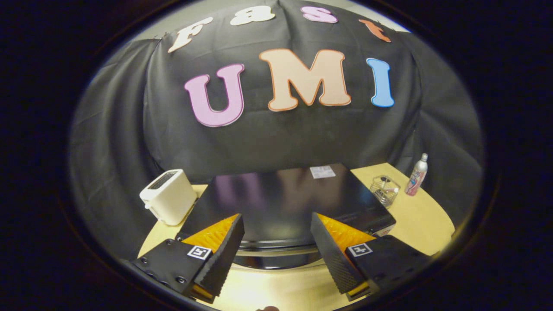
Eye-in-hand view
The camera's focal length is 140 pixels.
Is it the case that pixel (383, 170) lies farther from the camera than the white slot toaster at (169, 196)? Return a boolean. true
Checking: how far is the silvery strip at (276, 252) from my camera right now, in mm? It's 134 mm away.
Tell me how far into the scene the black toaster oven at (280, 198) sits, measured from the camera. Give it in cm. Close to 22.8 cm.
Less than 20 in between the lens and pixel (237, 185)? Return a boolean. true
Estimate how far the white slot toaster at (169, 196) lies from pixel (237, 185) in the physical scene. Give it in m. Approximately 0.269 m.
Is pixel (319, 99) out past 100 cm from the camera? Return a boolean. false
